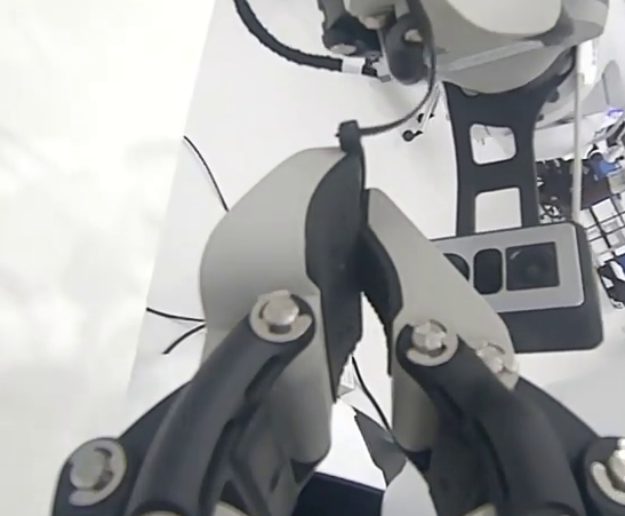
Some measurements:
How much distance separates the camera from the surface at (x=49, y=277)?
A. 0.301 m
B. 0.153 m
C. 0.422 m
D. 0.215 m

A.

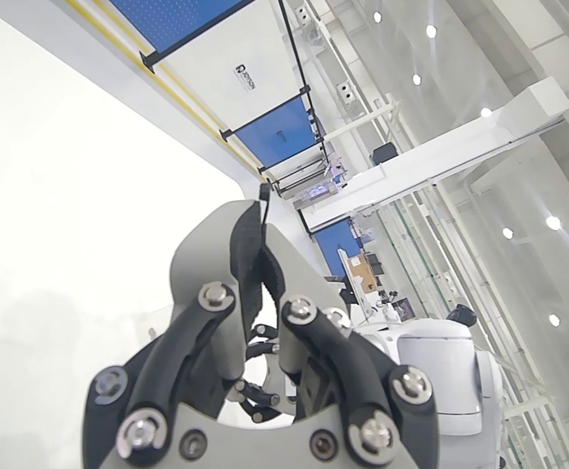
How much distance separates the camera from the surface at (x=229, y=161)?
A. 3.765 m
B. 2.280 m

A.

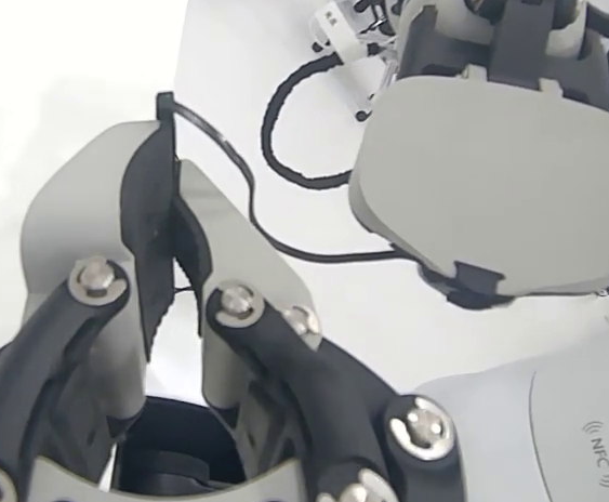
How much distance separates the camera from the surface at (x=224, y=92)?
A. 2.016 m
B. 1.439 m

A.

